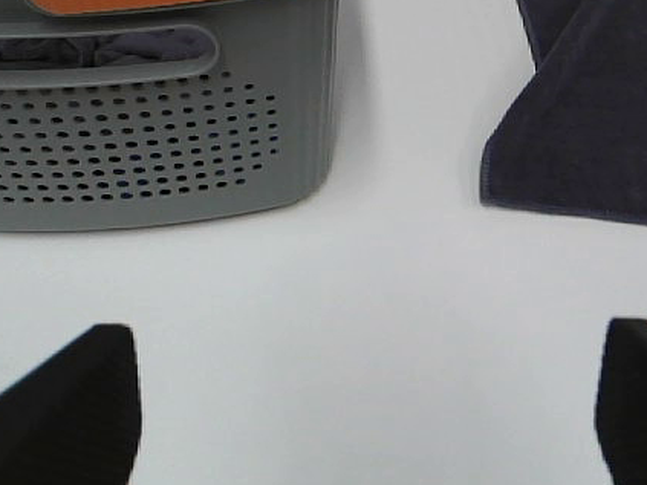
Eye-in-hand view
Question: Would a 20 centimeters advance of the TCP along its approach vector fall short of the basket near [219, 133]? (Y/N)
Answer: Y

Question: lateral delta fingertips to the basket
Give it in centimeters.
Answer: left: 7.2 centimeters

